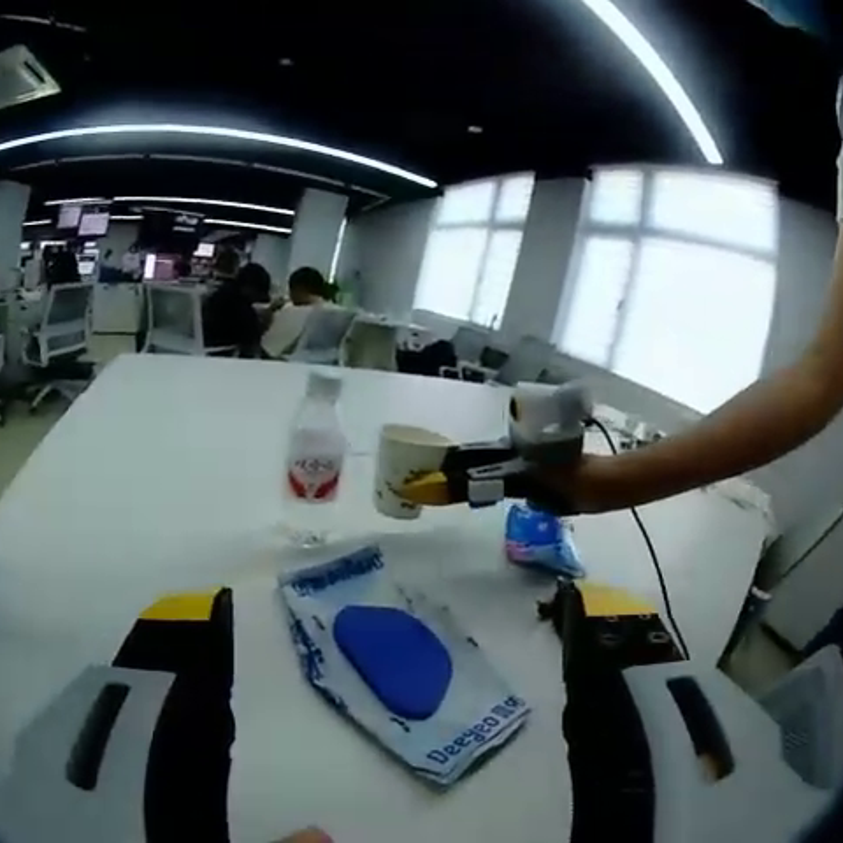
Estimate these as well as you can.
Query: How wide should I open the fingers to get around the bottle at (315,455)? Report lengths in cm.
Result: Around 4.9 centimetres.
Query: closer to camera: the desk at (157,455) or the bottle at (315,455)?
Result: The bottle.
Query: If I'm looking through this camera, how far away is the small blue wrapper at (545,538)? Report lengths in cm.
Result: Around 43.0 centimetres.
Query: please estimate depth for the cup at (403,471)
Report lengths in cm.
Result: Around 34.6 centimetres.
